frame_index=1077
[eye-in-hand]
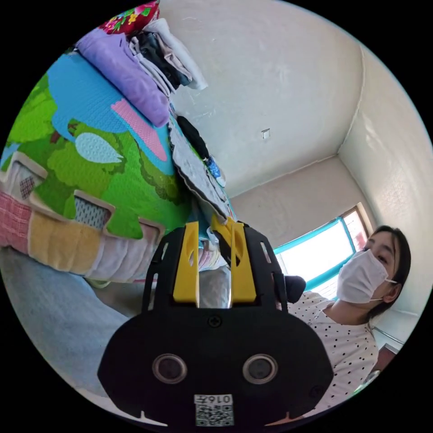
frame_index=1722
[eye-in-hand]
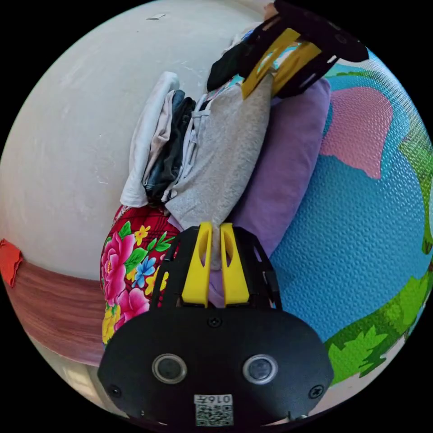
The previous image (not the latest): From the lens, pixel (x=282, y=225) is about 75.2 inches away.
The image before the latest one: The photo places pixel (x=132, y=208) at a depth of 5.1 inches.
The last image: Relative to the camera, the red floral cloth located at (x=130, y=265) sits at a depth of 10.3 inches.
